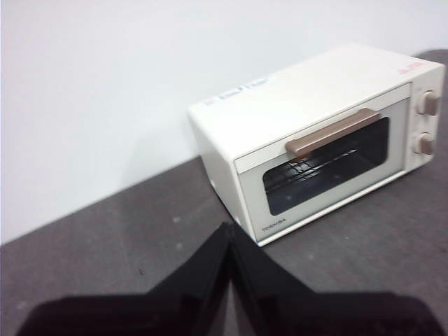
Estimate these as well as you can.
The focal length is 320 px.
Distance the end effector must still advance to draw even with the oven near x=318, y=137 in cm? 29.7
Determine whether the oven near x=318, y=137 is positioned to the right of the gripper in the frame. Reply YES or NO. YES
